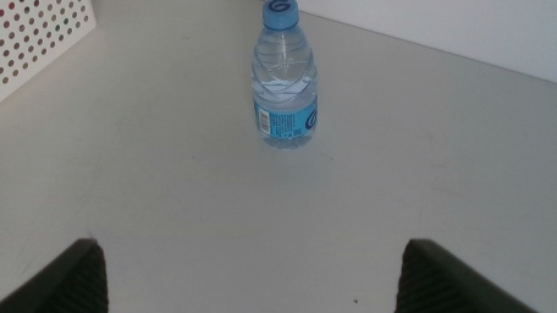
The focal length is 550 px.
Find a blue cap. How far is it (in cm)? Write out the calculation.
Location: (279, 10)
Opposite edges: (263, 13), (297, 13)
Size in the image = 297 − 263 = 34 px
True size ≈ 3.0 cm
Distance = focal length × true size ÷ size in the image = 550 × 3.0 ÷ 34 = 48.5 cm
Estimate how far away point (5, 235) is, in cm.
55.8
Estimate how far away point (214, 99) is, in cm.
65.7
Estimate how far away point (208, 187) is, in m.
0.57
